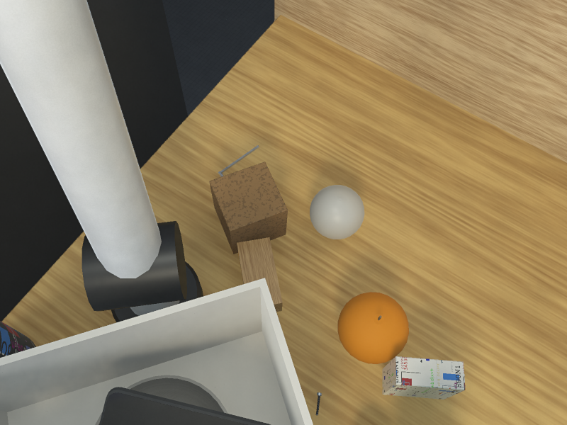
- Depth check: which is nearer the camera, the block at [260, 266] or the box at [423, 377]?
- the box
- distance from camera to the spot at [139, 133]?
- 1.238 metres
- Along the viewing direction, how far away is the hex key at [237, 161]?
- 0.739 metres
